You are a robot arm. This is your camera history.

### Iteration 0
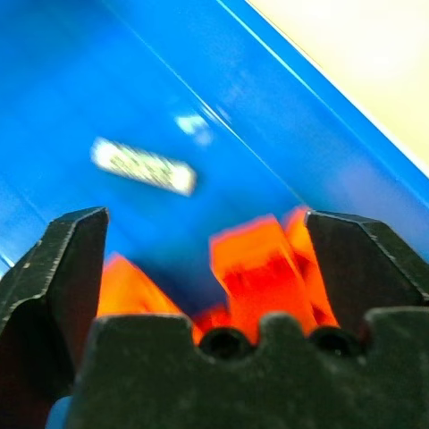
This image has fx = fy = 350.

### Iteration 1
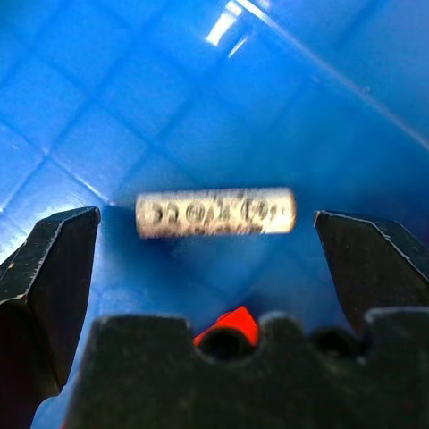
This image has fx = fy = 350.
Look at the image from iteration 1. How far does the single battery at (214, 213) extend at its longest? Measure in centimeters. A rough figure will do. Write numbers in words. five centimetres
